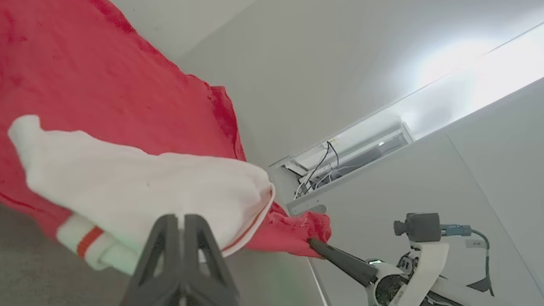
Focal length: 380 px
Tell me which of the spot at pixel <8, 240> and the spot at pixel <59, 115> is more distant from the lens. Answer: Probably the spot at pixel <59, 115>.
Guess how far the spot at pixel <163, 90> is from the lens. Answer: I'd say 40.8 centimetres.
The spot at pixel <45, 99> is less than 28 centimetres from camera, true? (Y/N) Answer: Y
